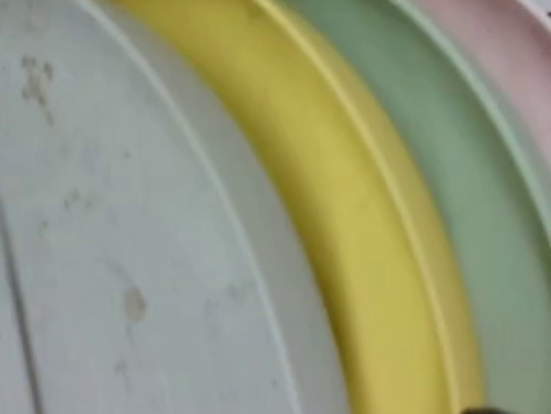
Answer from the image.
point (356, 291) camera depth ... 0.193 m
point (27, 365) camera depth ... 0.265 m
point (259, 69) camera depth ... 0.209 m
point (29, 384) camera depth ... 0.265 m
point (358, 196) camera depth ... 0.192 m
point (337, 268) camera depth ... 0.196 m
